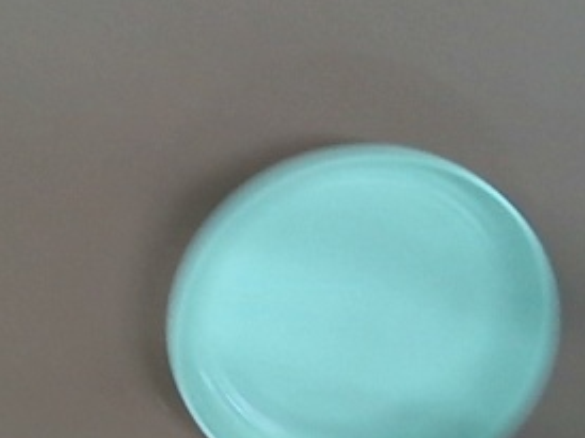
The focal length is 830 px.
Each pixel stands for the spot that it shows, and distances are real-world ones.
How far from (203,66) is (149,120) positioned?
3.7 cm

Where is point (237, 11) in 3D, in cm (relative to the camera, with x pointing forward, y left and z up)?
(40.2, 2.7, 9.8)

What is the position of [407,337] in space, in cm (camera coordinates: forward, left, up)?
(45.1, -6.1, -6.4)

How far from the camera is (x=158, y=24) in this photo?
40.1 centimetres

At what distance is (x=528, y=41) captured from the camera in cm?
41.7

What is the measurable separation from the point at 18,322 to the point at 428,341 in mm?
225

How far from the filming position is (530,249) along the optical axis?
0.423m

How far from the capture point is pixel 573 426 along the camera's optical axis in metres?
0.480

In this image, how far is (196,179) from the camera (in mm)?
424

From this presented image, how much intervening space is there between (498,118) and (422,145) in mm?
39

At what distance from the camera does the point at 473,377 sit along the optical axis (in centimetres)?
45.6

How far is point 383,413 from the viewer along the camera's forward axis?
0.462m

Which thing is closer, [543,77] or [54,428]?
[543,77]

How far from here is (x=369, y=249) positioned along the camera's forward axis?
1.426ft

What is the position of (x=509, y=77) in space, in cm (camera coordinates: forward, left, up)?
(42.1, -10.5, 6.8)

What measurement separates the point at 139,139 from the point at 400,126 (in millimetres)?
131

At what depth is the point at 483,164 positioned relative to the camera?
0.433m

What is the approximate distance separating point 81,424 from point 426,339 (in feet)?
0.659

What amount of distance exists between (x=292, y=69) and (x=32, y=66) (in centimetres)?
12.7
